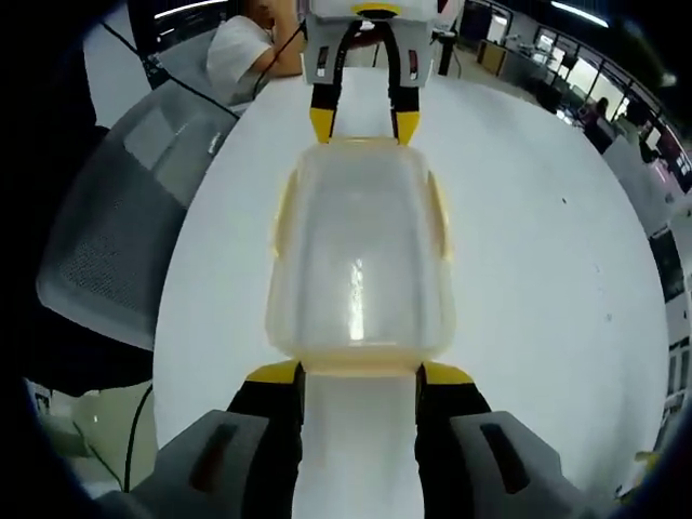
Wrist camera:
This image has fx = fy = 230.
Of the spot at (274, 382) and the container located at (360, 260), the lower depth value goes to the spot at (274, 382).
